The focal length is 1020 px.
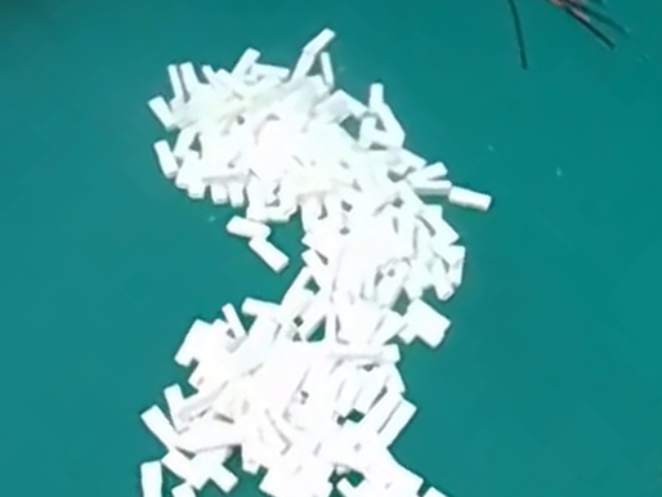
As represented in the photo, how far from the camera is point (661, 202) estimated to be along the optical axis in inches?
18.99

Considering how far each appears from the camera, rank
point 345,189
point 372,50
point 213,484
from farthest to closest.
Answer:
point 372,50
point 345,189
point 213,484

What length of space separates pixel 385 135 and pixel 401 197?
39 millimetres

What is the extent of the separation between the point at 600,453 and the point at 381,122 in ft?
0.63

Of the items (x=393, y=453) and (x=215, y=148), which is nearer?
(x=393, y=453)

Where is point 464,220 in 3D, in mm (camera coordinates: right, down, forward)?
(63, -13, 476)

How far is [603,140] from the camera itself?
49.7cm

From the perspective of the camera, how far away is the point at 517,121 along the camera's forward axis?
0.51 m

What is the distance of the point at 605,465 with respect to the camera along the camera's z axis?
412 millimetres

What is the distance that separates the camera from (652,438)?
0.42m

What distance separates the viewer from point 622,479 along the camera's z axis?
1.338 ft

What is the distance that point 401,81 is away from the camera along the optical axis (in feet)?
1.72

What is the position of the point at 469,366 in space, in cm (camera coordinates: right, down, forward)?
(6.0, 5.0, 44.0)

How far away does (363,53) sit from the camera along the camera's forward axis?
53.1cm

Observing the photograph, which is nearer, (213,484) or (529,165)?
(213,484)

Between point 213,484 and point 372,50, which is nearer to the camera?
point 213,484

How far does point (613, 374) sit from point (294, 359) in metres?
0.14

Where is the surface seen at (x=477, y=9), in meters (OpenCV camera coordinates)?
(0.080, -0.130, 0.547)

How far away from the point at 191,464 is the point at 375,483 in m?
0.07

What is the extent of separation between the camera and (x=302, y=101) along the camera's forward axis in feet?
1.65

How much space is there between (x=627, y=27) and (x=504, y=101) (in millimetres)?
88

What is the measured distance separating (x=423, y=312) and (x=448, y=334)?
0.01 meters

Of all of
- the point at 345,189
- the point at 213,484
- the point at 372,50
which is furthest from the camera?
the point at 372,50
